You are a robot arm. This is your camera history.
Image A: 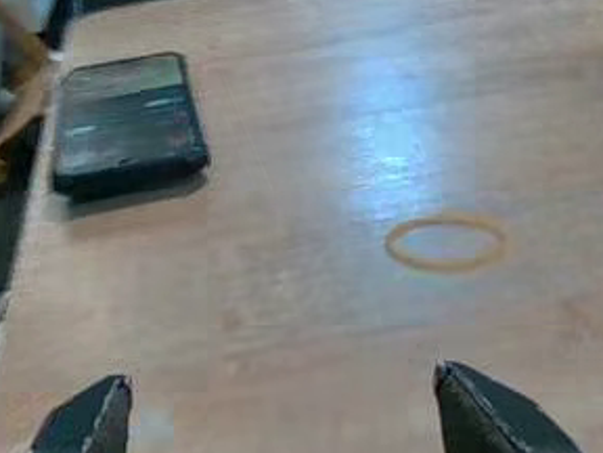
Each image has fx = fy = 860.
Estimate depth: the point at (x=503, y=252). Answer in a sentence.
The camera is separated from the point at (x=503, y=252) by 334 millimeters.
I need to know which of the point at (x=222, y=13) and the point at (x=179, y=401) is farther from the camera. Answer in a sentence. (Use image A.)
Of the pair the point at (x=222, y=13) and the point at (x=179, y=401), the one farther out is the point at (x=222, y=13).
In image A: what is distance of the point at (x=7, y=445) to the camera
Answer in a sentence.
From the lens, the point at (x=7, y=445) is about 271 millimeters away.
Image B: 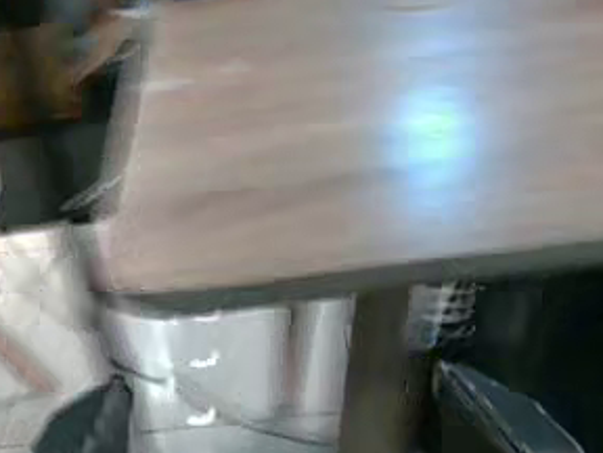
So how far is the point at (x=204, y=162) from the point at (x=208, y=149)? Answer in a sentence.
The vector from the point at (x=204, y=162) to the point at (x=208, y=149) has a length of 14 millimeters.
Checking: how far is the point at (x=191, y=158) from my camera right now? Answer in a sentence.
The range from the camera to the point at (x=191, y=158) is 462 millimeters.
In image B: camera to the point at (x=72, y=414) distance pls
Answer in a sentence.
The point at (x=72, y=414) has a depth from the camera of 94 millimeters.
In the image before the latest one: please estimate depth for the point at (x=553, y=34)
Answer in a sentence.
The estimated depth of the point at (x=553, y=34) from the camera is 508 millimeters.
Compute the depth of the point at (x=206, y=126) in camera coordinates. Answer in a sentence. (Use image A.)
By my estimate, the point at (x=206, y=126) is 457 millimeters from the camera.
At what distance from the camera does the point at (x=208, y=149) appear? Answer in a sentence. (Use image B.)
Along the camera's viewing axis, the point at (x=208, y=149) is 469 millimeters out.
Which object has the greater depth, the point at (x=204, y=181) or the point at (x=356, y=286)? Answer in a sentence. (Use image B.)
Out of the point at (x=204, y=181) and the point at (x=356, y=286), the one further from the camera is the point at (x=204, y=181).
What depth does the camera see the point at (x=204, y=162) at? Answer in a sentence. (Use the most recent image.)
From where the picture was taken, the point at (x=204, y=162) is about 457 millimeters away.
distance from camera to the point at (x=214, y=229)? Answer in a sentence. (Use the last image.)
The range from the camera to the point at (x=214, y=229) is 400 millimeters.
